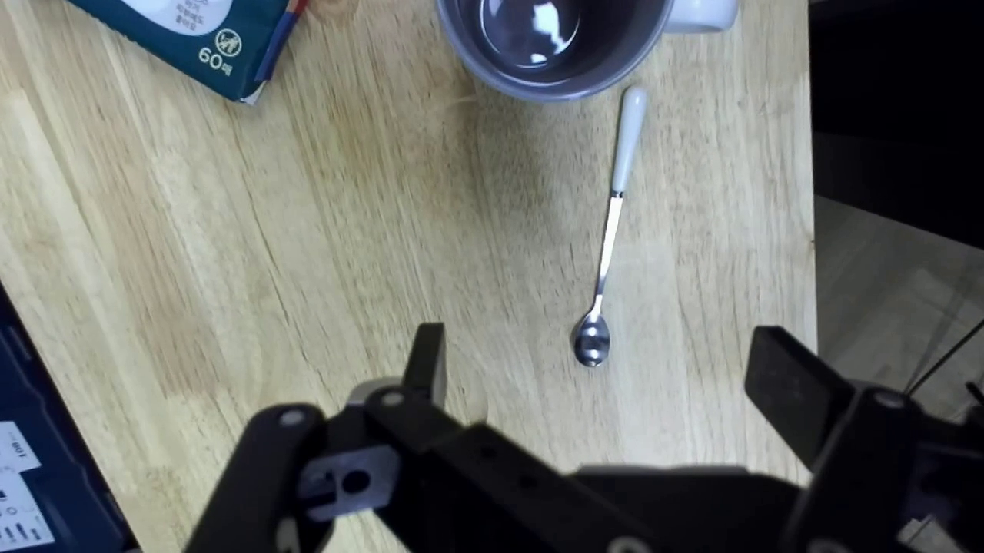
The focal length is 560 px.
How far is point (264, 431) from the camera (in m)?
0.10
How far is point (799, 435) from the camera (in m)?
0.13
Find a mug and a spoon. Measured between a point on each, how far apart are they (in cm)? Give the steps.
Mug: at (548, 48), depth ≈ 31.5 cm
Spoon: at (589, 336), depth ≈ 36.5 cm
Offset across the image ≈ 16.9 cm
Depth offset = 36.5 - 31.5 = 5.0 cm
Total distance = √(offset across the image² + depth offset²) = √(16.9² + 5.0²) = 17.6 cm
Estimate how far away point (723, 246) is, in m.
0.35
